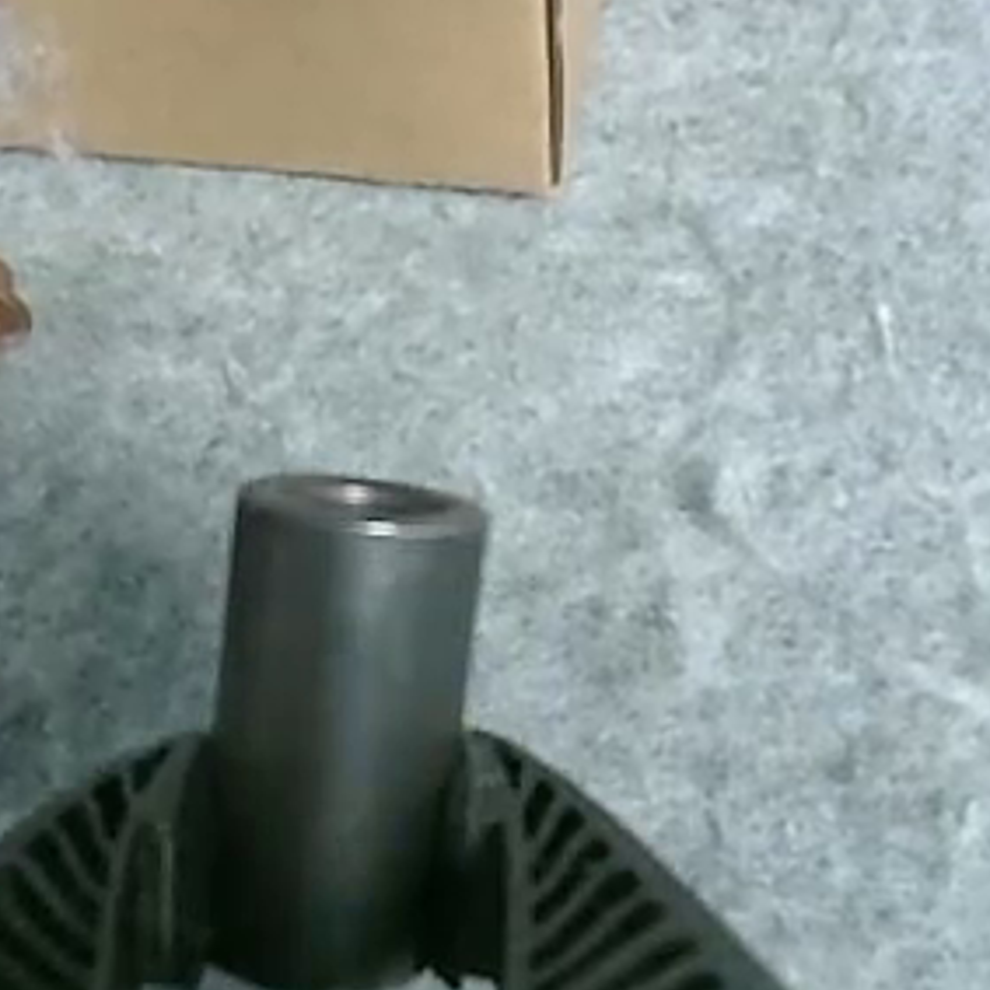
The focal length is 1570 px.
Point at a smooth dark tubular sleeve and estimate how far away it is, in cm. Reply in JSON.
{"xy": [351, 655], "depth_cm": 11.6}
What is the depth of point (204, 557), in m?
0.21
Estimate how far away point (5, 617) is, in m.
0.21
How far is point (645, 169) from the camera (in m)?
0.24
